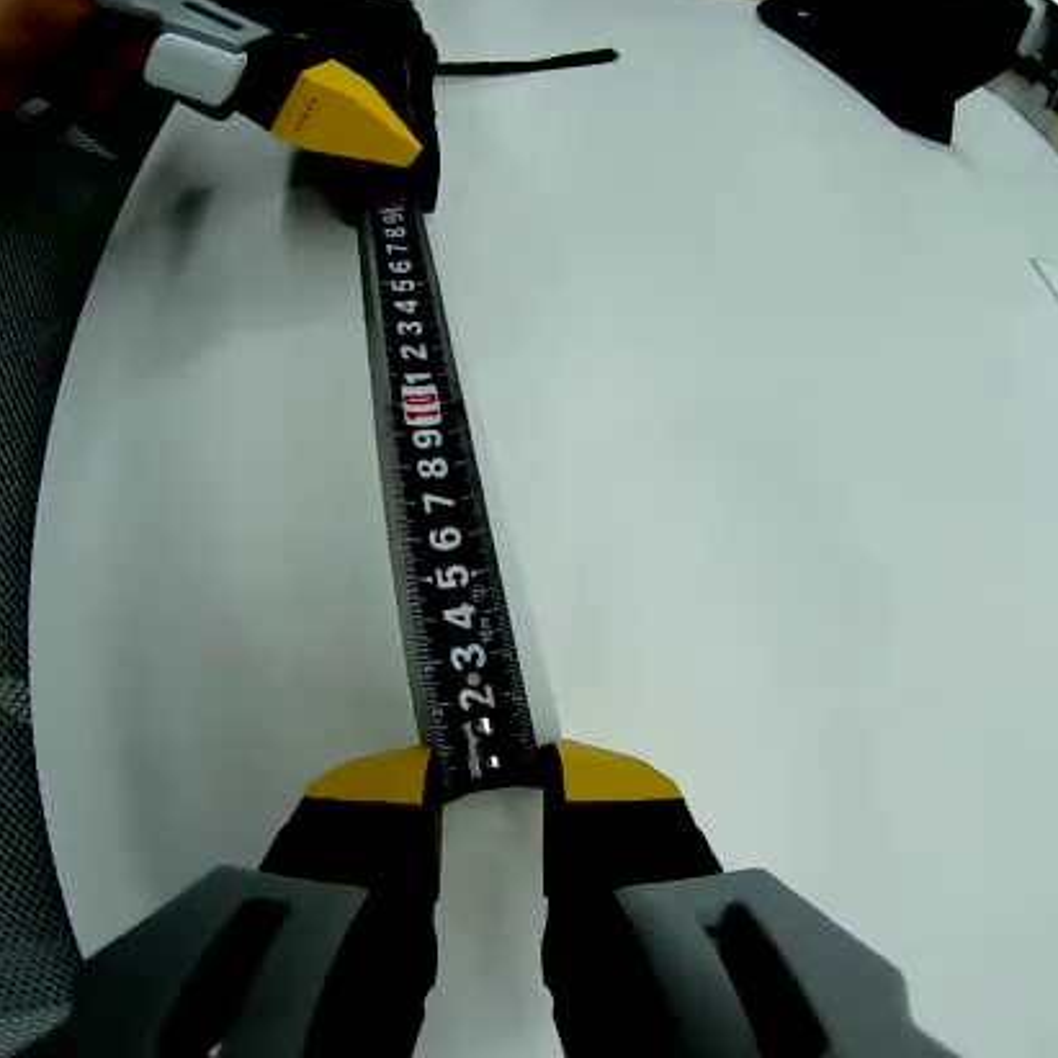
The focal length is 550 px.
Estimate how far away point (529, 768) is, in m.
0.104
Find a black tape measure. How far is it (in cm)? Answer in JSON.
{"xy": [456, 626], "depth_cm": 11.8}
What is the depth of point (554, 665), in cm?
13.4
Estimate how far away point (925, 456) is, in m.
0.152
